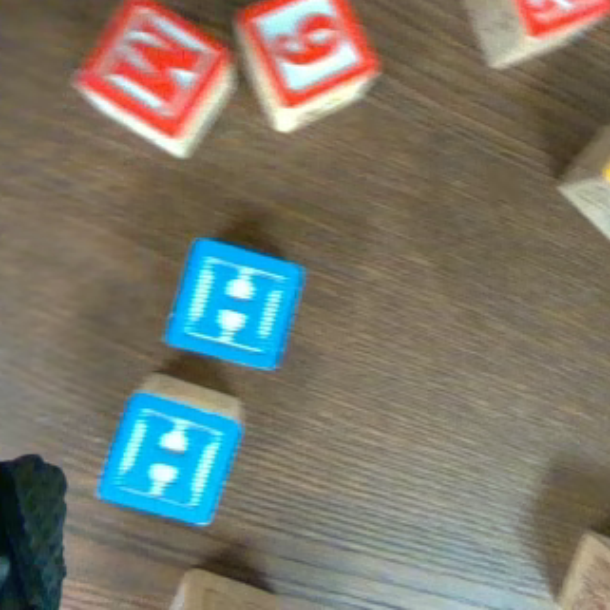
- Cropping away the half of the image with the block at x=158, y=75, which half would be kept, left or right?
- right
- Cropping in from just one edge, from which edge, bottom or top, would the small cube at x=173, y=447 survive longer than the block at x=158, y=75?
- top
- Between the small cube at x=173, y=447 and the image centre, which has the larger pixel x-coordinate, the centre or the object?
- the centre
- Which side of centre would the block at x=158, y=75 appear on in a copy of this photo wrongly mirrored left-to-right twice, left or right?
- left
